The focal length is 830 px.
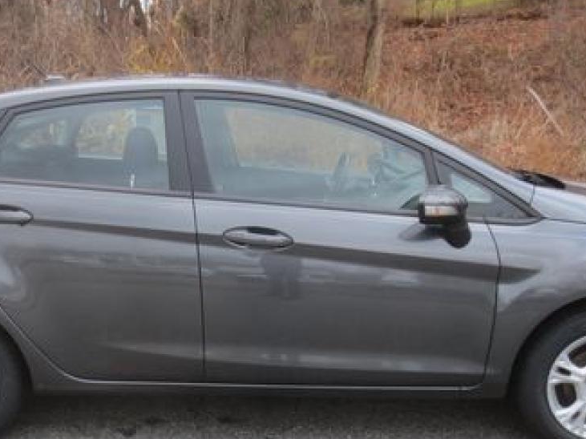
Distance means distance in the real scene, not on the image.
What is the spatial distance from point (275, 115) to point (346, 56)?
10.4m

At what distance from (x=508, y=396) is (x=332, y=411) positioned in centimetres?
87

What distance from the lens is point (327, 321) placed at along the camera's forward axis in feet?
11.6

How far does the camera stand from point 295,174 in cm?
370

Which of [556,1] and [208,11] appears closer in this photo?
[208,11]

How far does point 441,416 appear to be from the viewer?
13.4ft

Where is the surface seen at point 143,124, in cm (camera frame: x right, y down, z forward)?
(-67, -43, 371)

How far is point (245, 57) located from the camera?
468 inches

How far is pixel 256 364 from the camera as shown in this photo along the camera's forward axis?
11.7ft

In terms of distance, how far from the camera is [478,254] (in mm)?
3529

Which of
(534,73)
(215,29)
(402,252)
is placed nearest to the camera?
(402,252)

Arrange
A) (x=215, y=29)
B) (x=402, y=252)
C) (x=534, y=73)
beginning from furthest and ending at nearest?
(x=534, y=73) > (x=215, y=29) > (x=402, y=252)

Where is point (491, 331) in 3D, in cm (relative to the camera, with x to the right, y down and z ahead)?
(84, 48, 356)

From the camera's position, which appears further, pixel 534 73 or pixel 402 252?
pixel 534 73

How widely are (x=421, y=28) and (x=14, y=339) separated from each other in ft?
54.4

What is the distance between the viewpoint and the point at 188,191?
3585 mm

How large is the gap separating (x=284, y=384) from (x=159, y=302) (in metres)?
0.66

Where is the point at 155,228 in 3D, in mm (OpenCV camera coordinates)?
(-591, 40, 3514)

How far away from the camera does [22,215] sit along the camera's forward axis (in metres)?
3.53

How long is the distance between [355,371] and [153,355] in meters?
0.88

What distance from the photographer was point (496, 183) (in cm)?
367

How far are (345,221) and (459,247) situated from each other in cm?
49

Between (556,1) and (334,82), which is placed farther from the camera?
(556,1)
